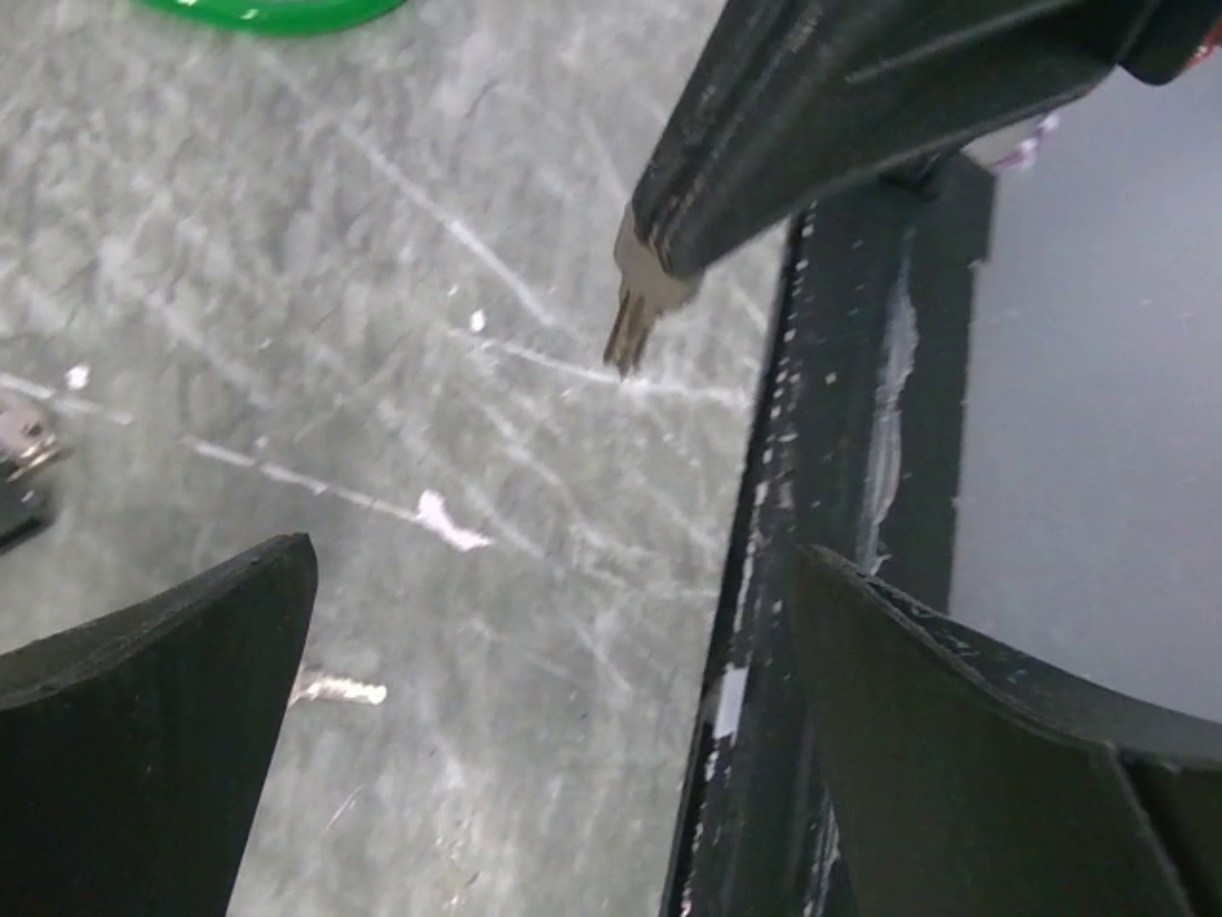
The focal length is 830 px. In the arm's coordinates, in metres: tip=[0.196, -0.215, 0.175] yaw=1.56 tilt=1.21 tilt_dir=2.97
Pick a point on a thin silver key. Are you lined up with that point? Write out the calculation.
Thin silver key: at (655, 295)
Going straight down, the gripper lands at: (385, 632)
Offset right in the image ≈ 0.010 m
Offset up in the image ≈ 0.044 m
Image right, in the arm's axes = (cos(yaw), sin(yaw)) = (cos(1.56), sin(1.56)) = (0.011, 1.000)
Image up, in the arm's axes = (-sin(yaw), cos(yaw)) = (-1.000, 0.011)
Move = offset right × image right + offset up × image up = 0.010 × (0.011, 1.000) + 0.044 × (-1.000, 0.011) = (-0.044, 0.010) m
Target = tip + move = (0.196, -0.215) + (-0.044, 0.010) = (0.152, -0.205) m
Distance to move = √((-0.044)² + 0.010²) = 0.045 m
Lined up (within 0.02 m)? 0.045 ≥ 0.02, so no
